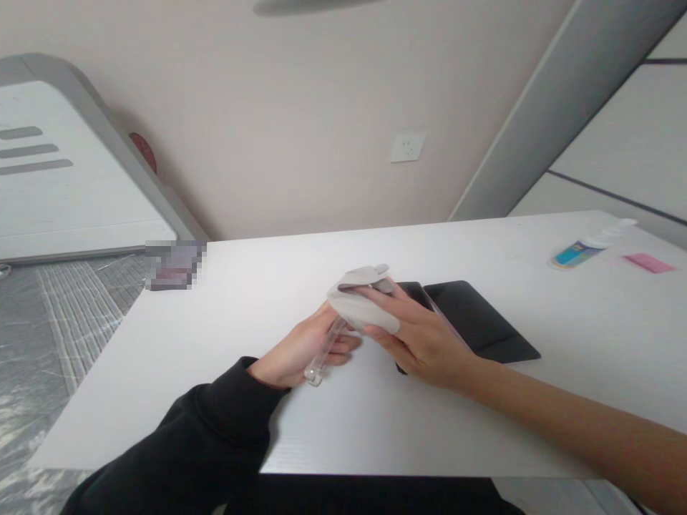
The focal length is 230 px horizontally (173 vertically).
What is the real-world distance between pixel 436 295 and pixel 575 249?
0.210 meters

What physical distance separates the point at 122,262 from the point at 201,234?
0.944 ft

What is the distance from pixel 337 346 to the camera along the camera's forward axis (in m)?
0.254

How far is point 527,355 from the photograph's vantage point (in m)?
0.304

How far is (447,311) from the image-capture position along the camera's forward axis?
13.70 inches

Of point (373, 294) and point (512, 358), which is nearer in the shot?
point (373, 294)

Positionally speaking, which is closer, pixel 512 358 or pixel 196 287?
pixel 512 358

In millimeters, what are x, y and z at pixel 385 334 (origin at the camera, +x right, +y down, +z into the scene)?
(36, 92, 213)

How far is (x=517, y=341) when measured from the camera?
319 mm

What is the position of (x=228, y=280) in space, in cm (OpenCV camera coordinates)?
(-21.0, 5.6, 38.3)

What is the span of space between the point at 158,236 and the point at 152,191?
0.678 ft

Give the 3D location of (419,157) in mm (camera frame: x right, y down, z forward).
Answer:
(231, -422, 800)

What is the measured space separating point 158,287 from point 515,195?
38.54 inches

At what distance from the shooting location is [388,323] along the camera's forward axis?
213 millimetres

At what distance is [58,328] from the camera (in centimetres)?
45.3

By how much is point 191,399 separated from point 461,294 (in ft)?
1.232

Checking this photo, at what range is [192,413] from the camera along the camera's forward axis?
0.178 m

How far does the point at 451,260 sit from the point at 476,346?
0.645ft

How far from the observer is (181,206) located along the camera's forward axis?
64.4cm

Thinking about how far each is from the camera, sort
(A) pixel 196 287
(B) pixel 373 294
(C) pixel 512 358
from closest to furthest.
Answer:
(B) pixel 373 294 → (C) pixel 512 358 → (A) pixel 196 287

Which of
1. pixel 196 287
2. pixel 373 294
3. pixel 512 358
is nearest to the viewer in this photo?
pixel 373 294

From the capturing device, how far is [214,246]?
17.97 inches
